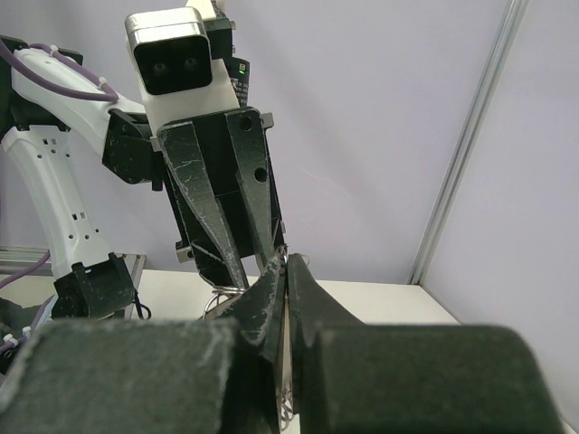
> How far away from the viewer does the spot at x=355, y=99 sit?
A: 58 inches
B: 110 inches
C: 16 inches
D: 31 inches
D: 31 inches
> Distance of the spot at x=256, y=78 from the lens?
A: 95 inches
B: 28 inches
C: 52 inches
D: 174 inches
B: 28 inches
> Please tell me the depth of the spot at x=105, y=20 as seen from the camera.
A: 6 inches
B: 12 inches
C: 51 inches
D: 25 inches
D: 25 inches
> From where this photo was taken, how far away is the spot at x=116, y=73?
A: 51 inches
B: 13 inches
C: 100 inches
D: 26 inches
D: 26 inches
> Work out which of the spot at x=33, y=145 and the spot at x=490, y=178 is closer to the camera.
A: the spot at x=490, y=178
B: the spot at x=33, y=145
B: the spot at x=33, y=145
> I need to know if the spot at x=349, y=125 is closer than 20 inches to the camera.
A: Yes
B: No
B: No
